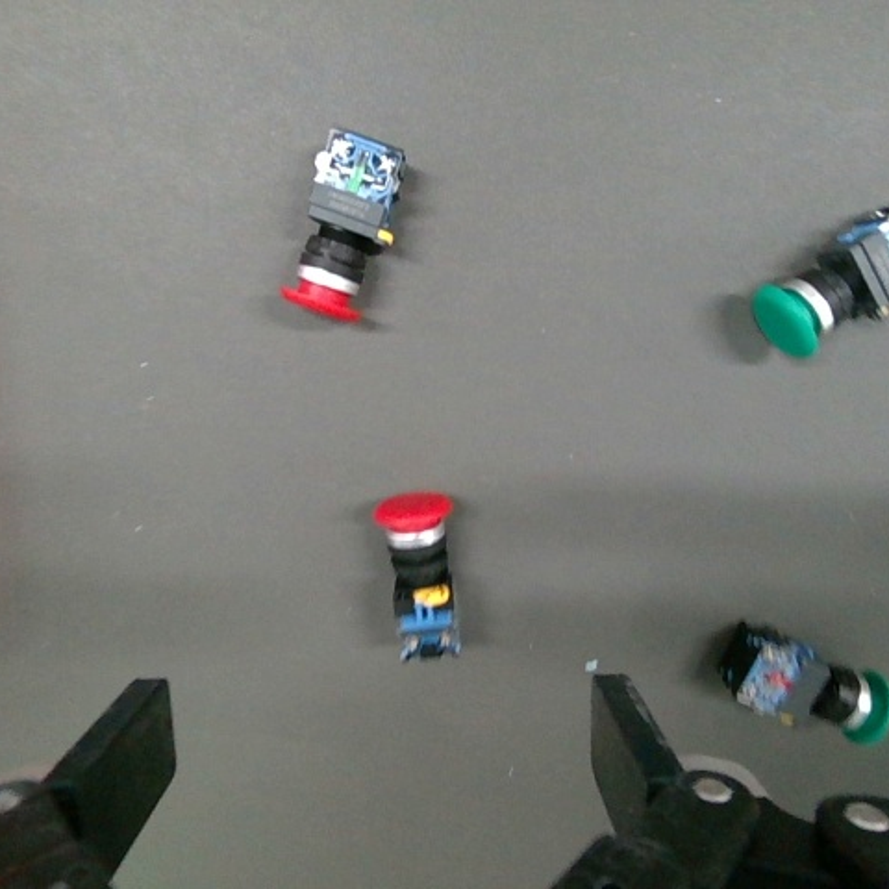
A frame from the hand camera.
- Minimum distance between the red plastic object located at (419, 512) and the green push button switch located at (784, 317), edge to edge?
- about 16.9 cm
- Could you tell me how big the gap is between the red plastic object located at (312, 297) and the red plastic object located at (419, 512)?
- about 9.0 cm
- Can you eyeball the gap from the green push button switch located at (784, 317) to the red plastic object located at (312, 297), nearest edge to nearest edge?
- about 18.3 cm
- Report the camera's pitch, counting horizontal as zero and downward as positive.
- about 77°
